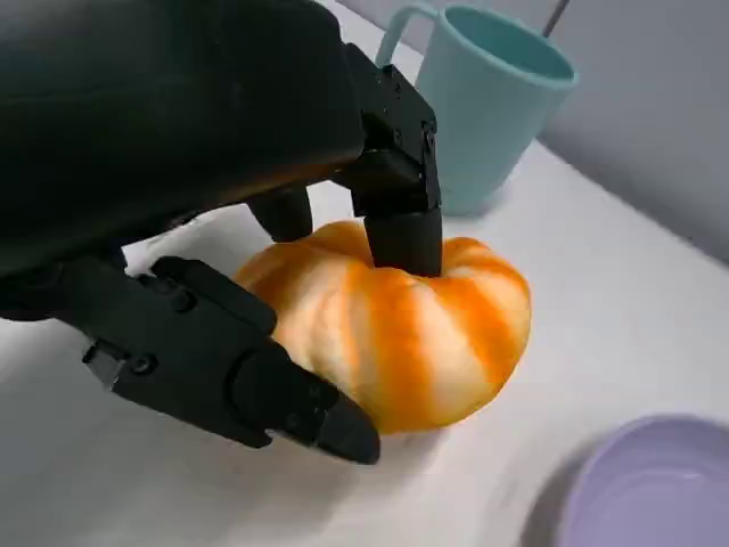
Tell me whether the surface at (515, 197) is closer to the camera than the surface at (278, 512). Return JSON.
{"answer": false}
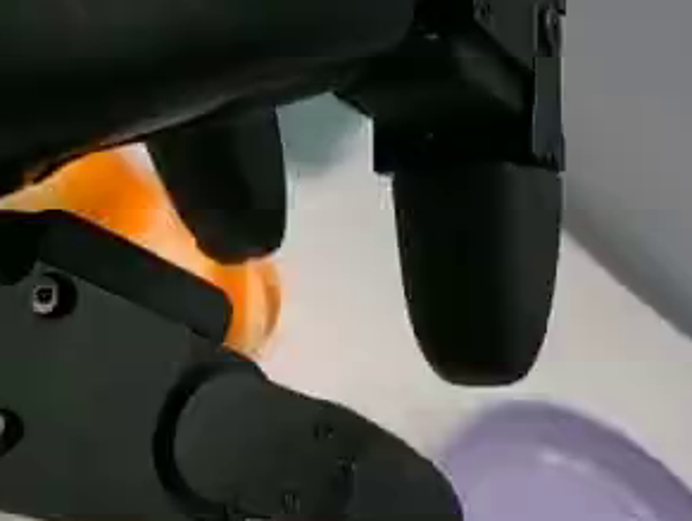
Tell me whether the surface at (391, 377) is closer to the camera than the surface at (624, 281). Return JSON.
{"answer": true}
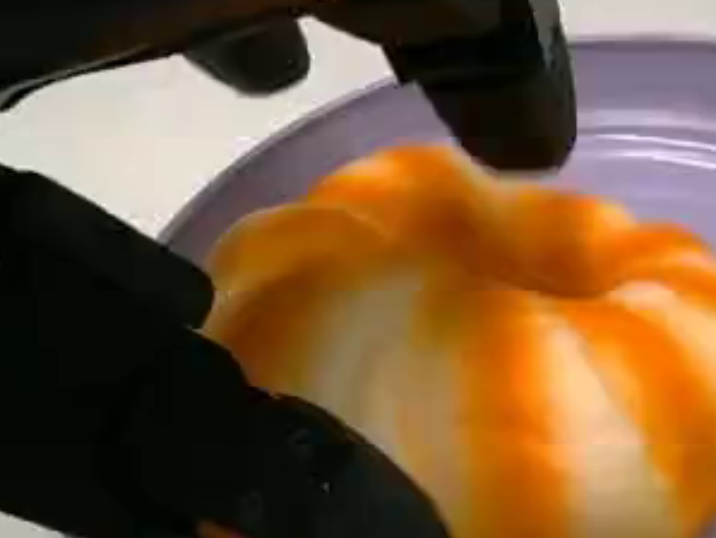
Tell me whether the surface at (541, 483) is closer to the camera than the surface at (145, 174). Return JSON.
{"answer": true}
